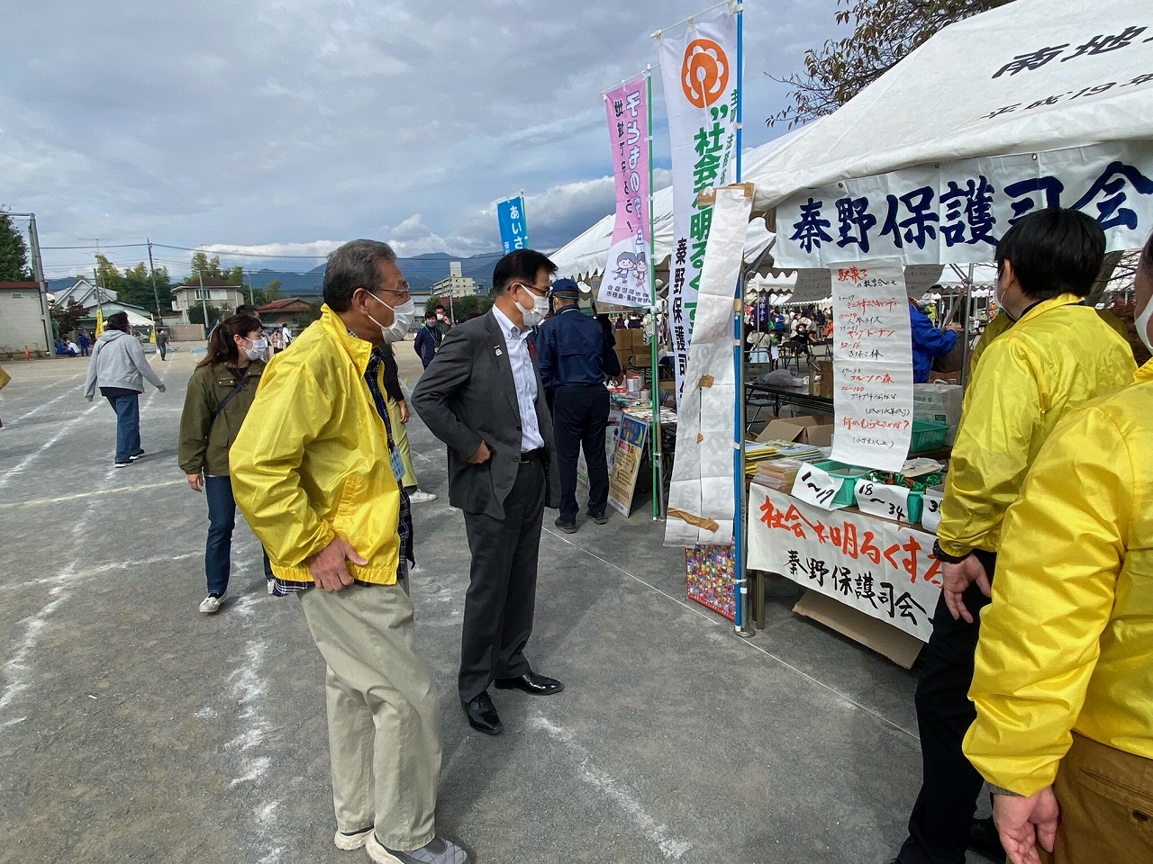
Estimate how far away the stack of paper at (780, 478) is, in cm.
337.9
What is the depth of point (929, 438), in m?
3.46
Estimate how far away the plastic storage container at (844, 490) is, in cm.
306.8
